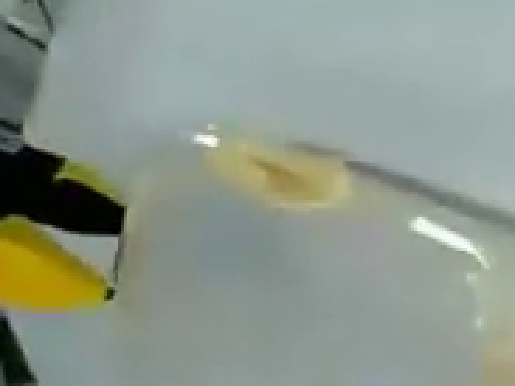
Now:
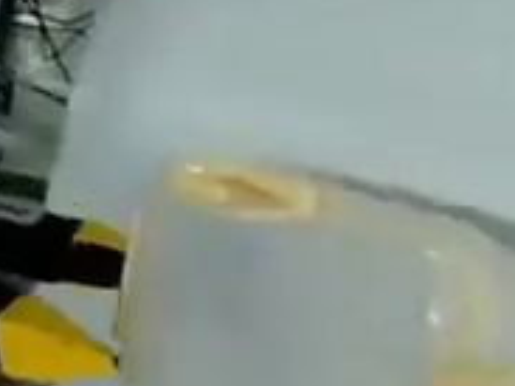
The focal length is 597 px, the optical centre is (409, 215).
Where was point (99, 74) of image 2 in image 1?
[86, 22]
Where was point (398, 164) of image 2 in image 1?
[409, 151]
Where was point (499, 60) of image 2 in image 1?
out of view
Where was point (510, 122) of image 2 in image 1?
out of view
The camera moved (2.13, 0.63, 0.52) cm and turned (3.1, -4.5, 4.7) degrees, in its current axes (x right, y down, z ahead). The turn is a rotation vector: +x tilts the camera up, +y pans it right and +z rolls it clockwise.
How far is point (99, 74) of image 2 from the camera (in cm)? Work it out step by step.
Match in image 1: (86, 22)
Lens distortion: too large to triangulate
Depth ≈ 58.6 cm
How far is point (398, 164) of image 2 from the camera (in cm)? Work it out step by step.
Match in image 1: (409, 151)
Lens distortion: small
Without the rotation = (409, 151) rotated by (-3.1, 4.5, -4.7) degrees = (452, 182)
Parallax in x = 452 − 398 = 54 px
Pixels from centre = 452 − 409 = 43 px
Depth = (focal length × move right − pixels from centre × move ahead) ÷ parallax = (597 × 2.13 − 43 × 0.52) ÷ 54 = (1271.61 − 22.36) ÷ 54 = 1249.25 ÷ 54 = 23.1 cm
